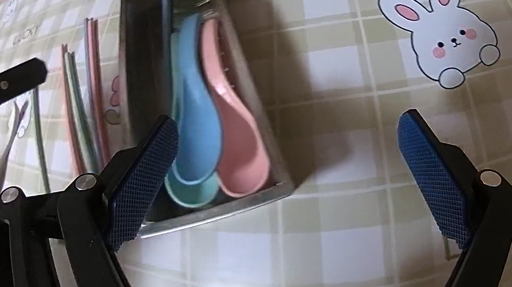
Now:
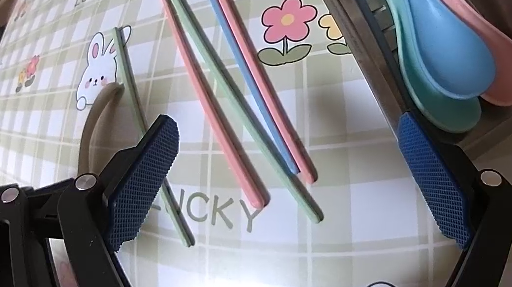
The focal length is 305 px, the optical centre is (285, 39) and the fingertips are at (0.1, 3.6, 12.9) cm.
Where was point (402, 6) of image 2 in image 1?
[180, 93]
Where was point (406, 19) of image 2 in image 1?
[180, 105]
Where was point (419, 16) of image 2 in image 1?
[187, 105]
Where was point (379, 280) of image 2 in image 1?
out of view
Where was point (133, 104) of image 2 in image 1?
[37, 137]
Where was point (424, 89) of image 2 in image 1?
[171, 168]
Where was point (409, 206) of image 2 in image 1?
[175, 248]
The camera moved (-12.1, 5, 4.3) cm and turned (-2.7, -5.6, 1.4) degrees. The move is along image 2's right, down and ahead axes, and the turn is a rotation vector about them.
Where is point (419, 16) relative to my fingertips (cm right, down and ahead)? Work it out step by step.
Match in image 1: (187, 105)
Lens distortion: too large to triangulate
Depth by eye: about 15.9 cm
Right of the camera: about 7.6 cm
Down from the camera: about -1.3 cm
From the fingertips = (right, down, depth) - fingertips = (7.6, -1.3, 15.9) - (0.1, 3.6, 12.9) = (7.5, -4.9, 3.0) cm
Between the fingers? no
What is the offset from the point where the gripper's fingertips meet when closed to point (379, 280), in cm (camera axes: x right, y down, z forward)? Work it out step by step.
Match in image 1: out of view, so can't triangulate
Depth by eye: about 11.7 cm
Right of the camera: about 5.0 cm
Down from the camera: about 12.8 cm
From the fingertips = (right, down, depth) - fingertips = (5.0, 12.8, 11.7) - (0.1, 3.6, 12.9) = (4.9, 9.2, -1.2) cm
Between the fingers? no
